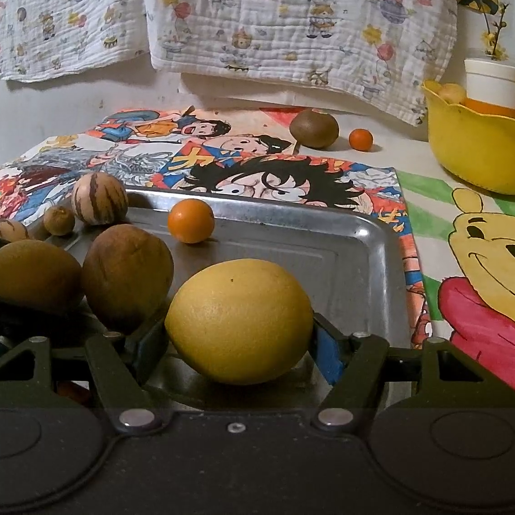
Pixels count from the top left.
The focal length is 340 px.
**Question:** Suppose the wrist-camera picture is spun 180 degrees. Of the yellow lemon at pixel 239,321 or the tiny orange at pixel 191,221, which ends up closer to the image's top?
A: the tiny orange
B: the yellow lemon
**Answer:** B

**Question:** Pushing it toward the image centre, which direction does the yellow bowl at pixel 496,153 go: left or right?
A: left
B: right
**Answer:** A

**Question:** Suppose the picture is rotated 270 degrees counterclockwise. Is the yellow bowl at pixel 496,153 then in the top or bottom half?
A: top
B: bottom
**Answer:** B

**Question:** If depth keying removed only the more distant of the brown kiwi-like fruit at pixel 314,129 and the tiny orange at pixel 191,221, would the tiny orange at pixel 191,221 stay in the picture?
A: yes
B: no
**Answer:** A

